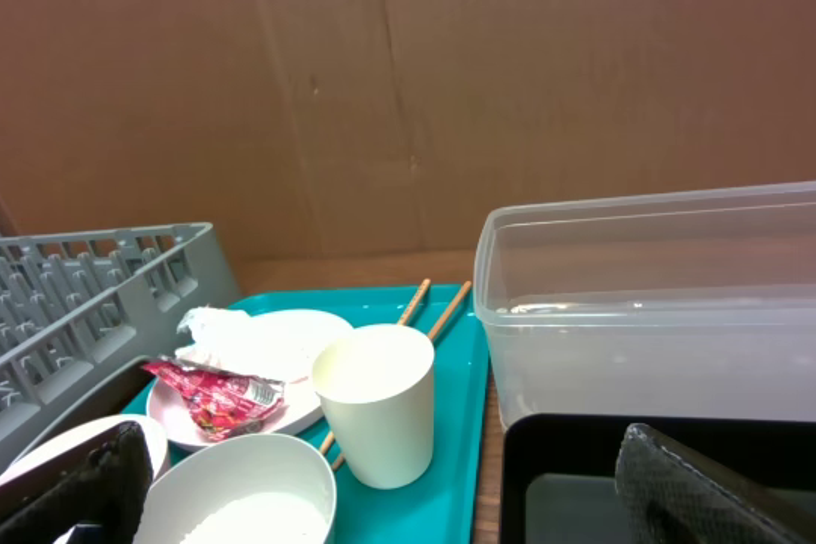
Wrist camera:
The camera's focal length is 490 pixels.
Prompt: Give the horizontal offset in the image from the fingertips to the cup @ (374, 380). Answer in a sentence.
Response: The horizontal offset in the image from the tool tip to the cup @ (374, 380) is 0.6 centimetres left.

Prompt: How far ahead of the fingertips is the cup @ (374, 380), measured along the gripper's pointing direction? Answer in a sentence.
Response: Looking down the gripper's axis, the fingertips are behind the cup @ (374, 380) by 20.4 centimetres.

